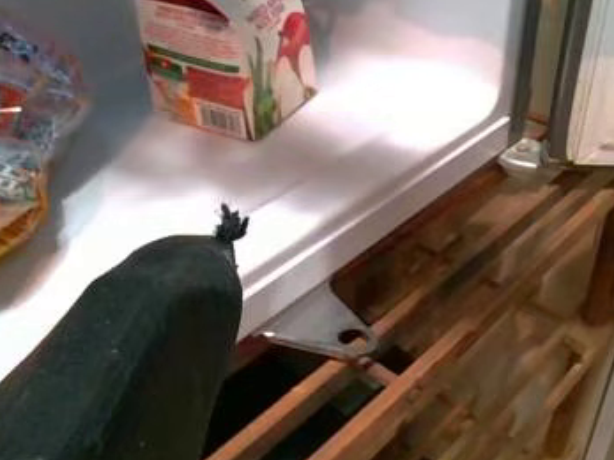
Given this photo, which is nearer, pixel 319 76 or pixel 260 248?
pixel 260 248

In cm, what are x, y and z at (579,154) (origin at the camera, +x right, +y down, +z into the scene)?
(15.6, -4.3, 39.3)

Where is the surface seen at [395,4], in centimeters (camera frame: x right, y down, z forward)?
(5.4, -13.7, 42.5)

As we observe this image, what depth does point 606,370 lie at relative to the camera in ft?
2.075

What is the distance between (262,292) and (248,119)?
0.106m

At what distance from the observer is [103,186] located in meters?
0.346

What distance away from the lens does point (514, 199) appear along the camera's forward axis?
0.412m

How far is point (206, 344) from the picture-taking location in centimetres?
8.7

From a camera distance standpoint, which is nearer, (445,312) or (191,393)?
(191,393)

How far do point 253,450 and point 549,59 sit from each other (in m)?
0.265

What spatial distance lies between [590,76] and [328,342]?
0.653ft

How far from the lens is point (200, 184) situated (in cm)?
34.9

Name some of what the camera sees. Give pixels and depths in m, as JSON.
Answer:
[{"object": "small carton", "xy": [222, 20], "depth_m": 0.338}]

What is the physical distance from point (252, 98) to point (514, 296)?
0.166 metres

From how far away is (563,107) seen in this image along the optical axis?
0.384 metres

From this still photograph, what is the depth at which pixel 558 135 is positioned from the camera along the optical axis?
0.396m

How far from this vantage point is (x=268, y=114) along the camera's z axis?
378 mm

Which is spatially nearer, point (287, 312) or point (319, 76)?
point (287, 312)
